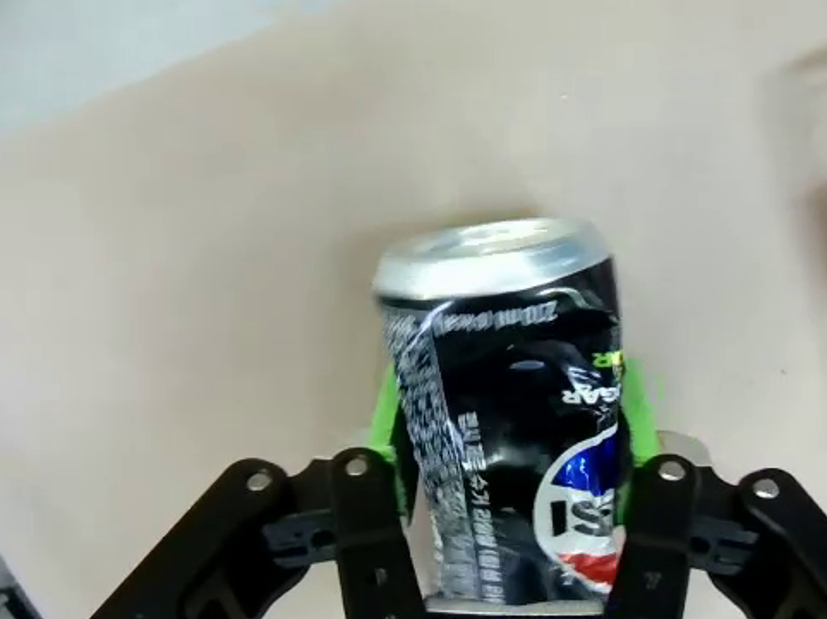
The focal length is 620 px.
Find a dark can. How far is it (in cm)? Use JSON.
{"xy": [501, 311], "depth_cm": 11.0}
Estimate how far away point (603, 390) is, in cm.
11.2
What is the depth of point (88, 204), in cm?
15.0
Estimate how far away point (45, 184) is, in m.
0.148
